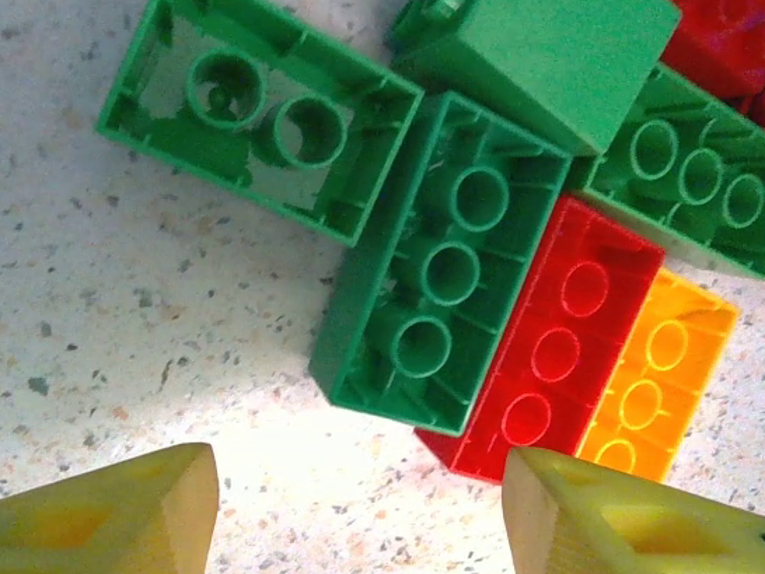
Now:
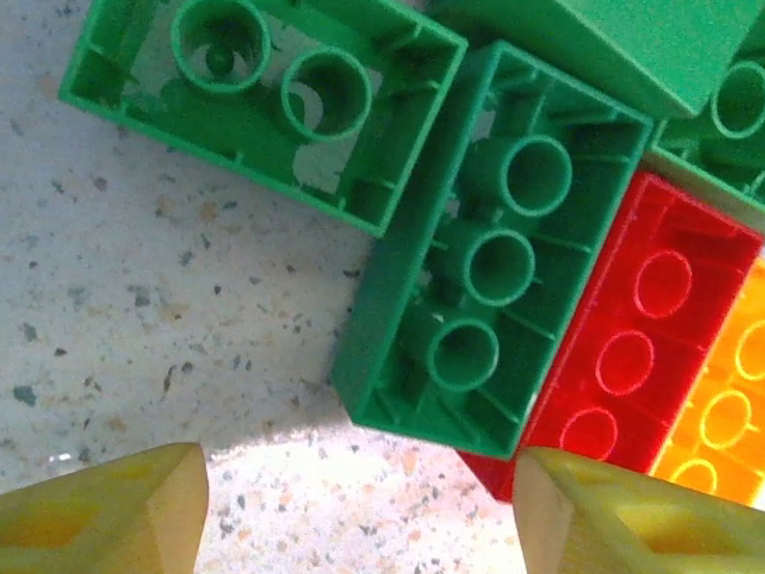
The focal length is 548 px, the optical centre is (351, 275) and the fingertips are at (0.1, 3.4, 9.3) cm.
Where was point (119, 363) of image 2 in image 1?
[123, 357]
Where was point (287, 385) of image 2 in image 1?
[270, 378]
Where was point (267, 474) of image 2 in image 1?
[251, 458]
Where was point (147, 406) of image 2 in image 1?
[147, 396]
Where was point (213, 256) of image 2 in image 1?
[208, 264]
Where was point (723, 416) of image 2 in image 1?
[638, 402]
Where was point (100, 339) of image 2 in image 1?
[107, 336]
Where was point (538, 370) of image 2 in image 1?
[483, 360]
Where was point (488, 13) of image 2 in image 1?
[440, 68]
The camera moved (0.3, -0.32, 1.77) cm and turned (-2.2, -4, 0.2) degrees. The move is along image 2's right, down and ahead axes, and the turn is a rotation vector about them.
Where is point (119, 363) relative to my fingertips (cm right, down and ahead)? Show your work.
Match in image 1: (123, 357)
Lens distortion: small
With the camera's turn undone = (123, 357) rotated by (2.2, 4, -0.2) degrees = (168, 334)
Disparity in x = 168 − 119 = 49 px
Pixels from centre = 168 − 351 = -183 px
Depth = (focal length × move right − pixels from centre × move ahead) ÷ disparity = (548 × 0.3 − (-183) × 1.77) ÷ 49 = (164.4 − (-323.91)) ÷ 49 = 488.31 ÷ 49 = 10.0 cm
Right of the camera = (x − centre x) × depth ÷ focal length = (119 − 351) × 10.0 ÷ 548 = -4.2 cm
Down from the camera = (y − centre y) × depth ÷ focal length = (363 − 275) × 10.0 ÷ 548 = 1.6 cm
From the fingertips = (right, down, depth) − fingertips = (-4.2, 1.6, 10.0) − (0.1, 3.4, 9.3) = (-4.3, -1.8, 0.7) cm
Would closing now pinch that exact spot? maybe
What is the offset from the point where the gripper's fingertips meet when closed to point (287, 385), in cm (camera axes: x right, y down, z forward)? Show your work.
Match in image 1: (270, 378)
Lens distortion: small
With the camera's turn undone = (270, 378) rotated by (2.2, 4, -0.2) degrees = (309, 356)
Disparity in y = 356 − 385 = -29 px
Pixels from centre = 356 − 275 = 81 px
Depth = (focal length × move down − pixels from centre × move ahead) ÷ disparity = (548 × (-0.32) − 81 × 1.77) ÷ (-29) = (-175.36 − 143.37) ÷ (-29) = -318.73 ÷ (-29) = 11.0 cm
Right of the camera = (x − centre x) × depth ÷ focal length = (287 − 351) × 11.0 ÷ 548 = -1.3 cm
Down from the camera = (y − centre y) × depth ÷ focal length = (385 − 275) × 11.0 ÷ 548 = 2.2 cm
From the fingertips = (right, down, depth) − fingertips = (-1.3, 2.2, 11.0) − (0.1, 3.4, 9.3) = (-1.4, -1.2, 1.7) cm
Would closing now pinch that exact spot? no
